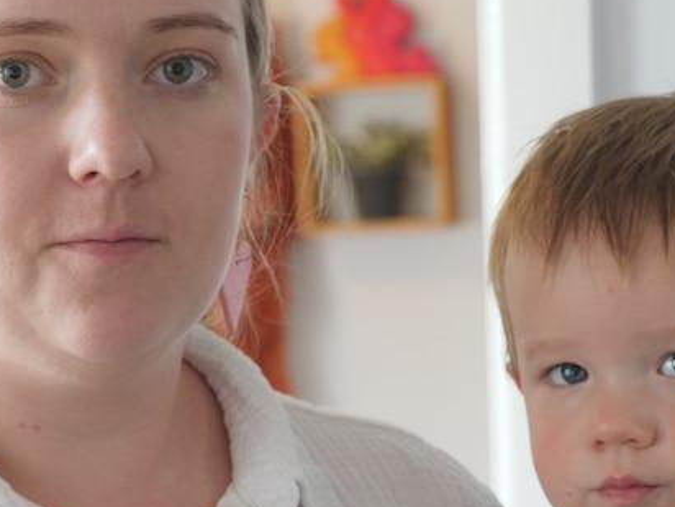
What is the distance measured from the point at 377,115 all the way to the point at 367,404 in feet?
2.85

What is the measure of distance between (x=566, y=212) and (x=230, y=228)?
10.8 inches

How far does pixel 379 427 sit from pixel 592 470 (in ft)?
1.15

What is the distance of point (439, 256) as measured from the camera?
14.9 feet

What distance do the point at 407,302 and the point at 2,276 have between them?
342 cm

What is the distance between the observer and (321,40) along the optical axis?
14.7ft

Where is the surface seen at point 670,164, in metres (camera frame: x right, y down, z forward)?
(0.27, -0.07, 1.22)

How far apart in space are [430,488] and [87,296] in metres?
0.47

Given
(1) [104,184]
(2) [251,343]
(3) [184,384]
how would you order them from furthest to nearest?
(2) [251,343] → (3) [184,384] → (1) [104,184]

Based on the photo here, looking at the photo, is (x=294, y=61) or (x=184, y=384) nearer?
(x=184, y=384)

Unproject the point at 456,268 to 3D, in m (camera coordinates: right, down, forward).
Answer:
(0.35, 0.04, 4.52)

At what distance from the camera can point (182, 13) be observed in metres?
1.20

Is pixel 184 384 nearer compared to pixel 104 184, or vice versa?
pixel 104 184

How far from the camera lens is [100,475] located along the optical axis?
128cm

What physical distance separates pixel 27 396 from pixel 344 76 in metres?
3.25

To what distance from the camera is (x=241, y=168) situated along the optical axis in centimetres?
127

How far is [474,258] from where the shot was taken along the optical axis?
4500 millimetres

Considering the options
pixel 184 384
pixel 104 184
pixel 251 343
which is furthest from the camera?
pixel 251 343

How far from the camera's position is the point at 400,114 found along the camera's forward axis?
446 cm

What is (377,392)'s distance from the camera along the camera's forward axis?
457 cm

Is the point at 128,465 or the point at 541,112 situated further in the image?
the point at 541,112

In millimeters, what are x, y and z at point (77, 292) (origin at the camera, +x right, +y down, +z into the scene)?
(-197, 30, 1155)

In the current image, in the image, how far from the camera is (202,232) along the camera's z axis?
3.98ft
